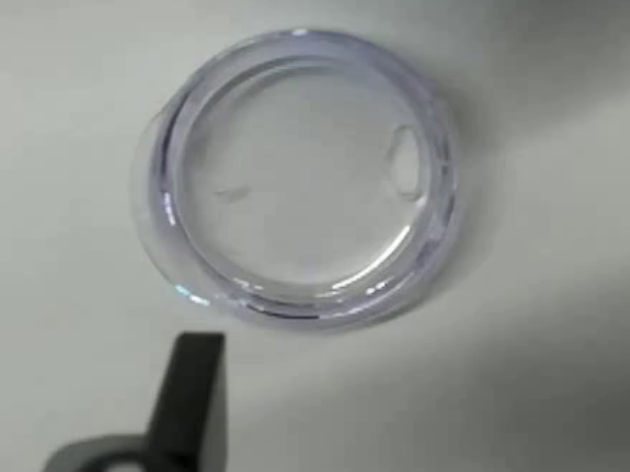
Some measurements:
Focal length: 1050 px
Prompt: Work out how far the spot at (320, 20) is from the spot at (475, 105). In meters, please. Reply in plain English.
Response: ~0.044 metres

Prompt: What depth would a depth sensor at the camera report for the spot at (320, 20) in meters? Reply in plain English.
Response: About 0.256 metres.

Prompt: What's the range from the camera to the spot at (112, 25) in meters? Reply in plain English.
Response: 0.254 metres from the camera.

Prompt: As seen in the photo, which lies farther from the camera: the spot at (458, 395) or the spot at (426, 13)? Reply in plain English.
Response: It would be the spot at (458, 395).

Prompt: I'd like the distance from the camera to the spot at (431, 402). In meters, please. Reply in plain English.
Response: About 0.299 metres from the camera.

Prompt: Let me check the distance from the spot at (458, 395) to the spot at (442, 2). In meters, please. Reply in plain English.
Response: Estimated: 0.111 metres.

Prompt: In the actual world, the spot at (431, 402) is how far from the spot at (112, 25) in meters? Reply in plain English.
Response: The distance is about 0.136 metres.

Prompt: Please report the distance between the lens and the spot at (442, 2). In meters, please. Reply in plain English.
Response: I'd say 0.255 metres.

